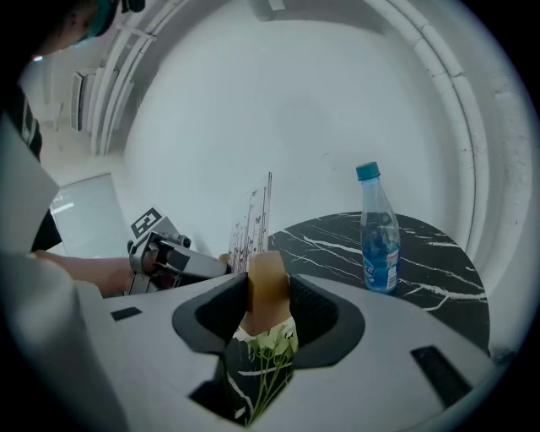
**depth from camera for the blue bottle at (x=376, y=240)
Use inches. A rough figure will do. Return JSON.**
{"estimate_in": 6}

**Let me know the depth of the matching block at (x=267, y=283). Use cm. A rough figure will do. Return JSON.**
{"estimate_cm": 10}

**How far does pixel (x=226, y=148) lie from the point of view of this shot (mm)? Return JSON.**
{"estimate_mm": 696}

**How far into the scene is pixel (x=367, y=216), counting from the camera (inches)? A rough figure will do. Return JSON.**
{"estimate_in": 6}

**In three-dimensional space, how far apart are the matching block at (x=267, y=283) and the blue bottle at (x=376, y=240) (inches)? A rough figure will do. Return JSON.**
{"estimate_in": 7}

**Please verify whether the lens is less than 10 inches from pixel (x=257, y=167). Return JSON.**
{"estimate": false}

